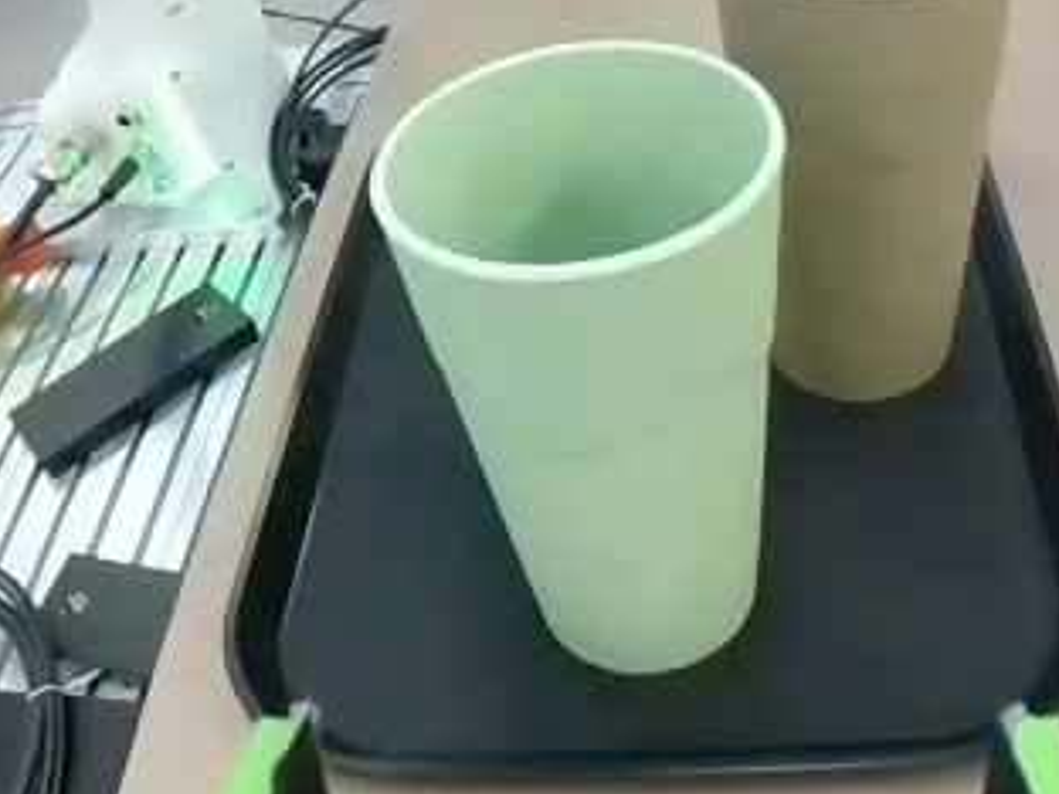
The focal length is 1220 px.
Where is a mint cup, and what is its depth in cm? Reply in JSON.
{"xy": [575, 201], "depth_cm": 30.0}
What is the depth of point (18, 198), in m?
0.86
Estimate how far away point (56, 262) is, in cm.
79.1
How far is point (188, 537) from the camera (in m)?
0.61
